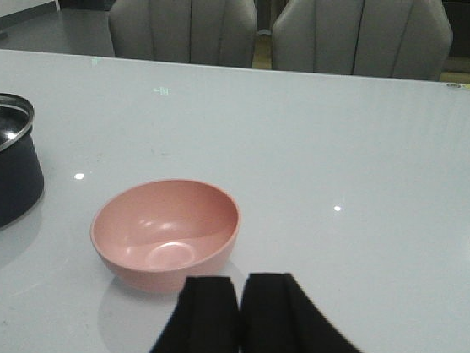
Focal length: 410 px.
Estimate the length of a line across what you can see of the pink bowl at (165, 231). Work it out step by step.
Real size: about 13.1 cm
Edge pixels: (105, 262), (234, 202)
Apparent size = sqrt((234 - 105)^2 + (262 - 202)^2) = 142 px
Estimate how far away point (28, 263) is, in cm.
42.1
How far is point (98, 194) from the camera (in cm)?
51.8
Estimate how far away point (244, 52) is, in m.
1.245
